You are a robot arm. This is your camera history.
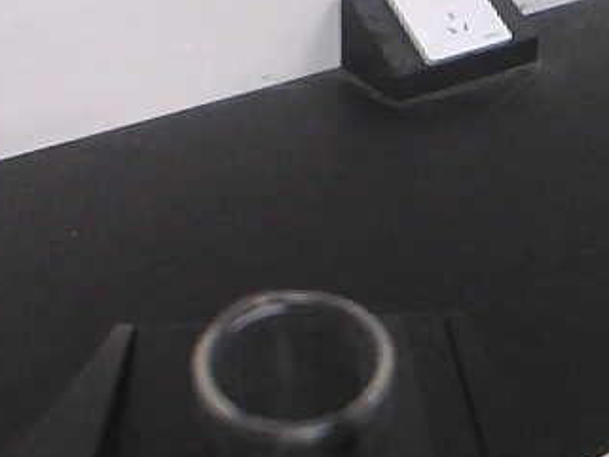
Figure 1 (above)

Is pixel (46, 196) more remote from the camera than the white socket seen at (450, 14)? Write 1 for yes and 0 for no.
0
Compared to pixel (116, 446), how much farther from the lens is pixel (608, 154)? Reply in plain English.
It's 57.7cm deeper.
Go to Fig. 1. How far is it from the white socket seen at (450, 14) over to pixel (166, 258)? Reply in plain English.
My estimate is 34.6cm.
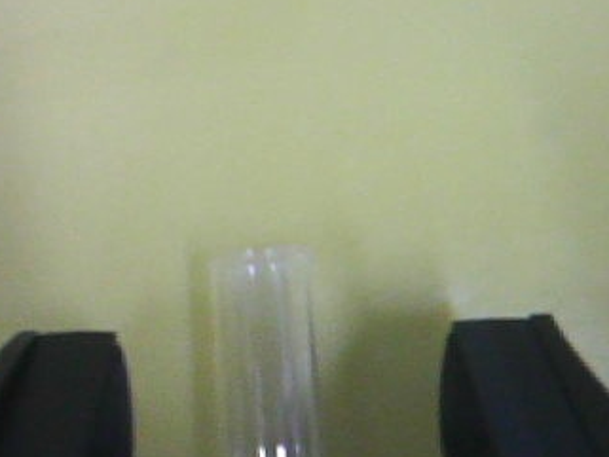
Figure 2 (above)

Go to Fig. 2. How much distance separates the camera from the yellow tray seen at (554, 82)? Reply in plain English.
Its depth is about 14.8cm.
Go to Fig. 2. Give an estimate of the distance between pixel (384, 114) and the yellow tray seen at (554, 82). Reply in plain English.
Around 2.8cm.
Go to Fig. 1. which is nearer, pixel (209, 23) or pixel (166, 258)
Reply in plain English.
The nearer one is pixel (166, 258).
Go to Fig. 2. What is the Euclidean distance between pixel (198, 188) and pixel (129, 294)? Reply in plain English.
Around 1.9cm.
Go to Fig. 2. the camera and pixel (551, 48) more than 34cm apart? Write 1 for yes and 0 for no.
0
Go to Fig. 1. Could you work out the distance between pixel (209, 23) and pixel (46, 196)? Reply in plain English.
Approximately 19.3cm.
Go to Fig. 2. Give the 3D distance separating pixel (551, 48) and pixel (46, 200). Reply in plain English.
Straight line: 8.4cm.
